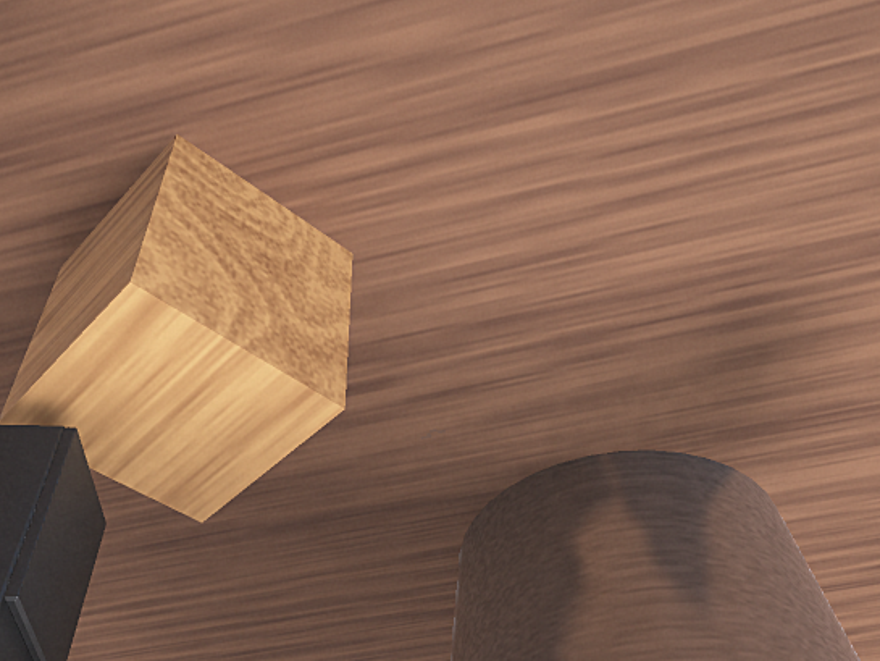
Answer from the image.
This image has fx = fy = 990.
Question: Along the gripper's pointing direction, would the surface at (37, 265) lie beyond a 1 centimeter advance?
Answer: Yep

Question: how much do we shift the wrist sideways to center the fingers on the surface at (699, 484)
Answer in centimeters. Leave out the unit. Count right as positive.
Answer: 3.3

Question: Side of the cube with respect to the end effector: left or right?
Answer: left

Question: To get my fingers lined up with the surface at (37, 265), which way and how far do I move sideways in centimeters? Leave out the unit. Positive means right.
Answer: -7.0

